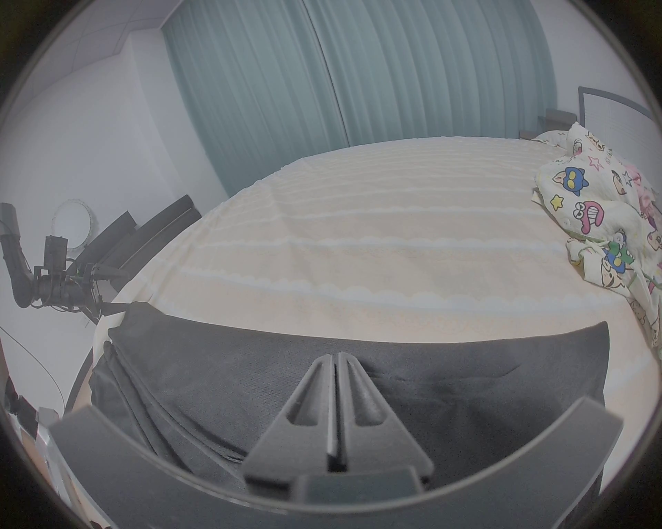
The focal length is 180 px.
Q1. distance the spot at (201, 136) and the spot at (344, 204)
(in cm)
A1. 235.2

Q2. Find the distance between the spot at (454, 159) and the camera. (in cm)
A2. 37.9

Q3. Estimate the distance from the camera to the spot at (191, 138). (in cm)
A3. 143.0

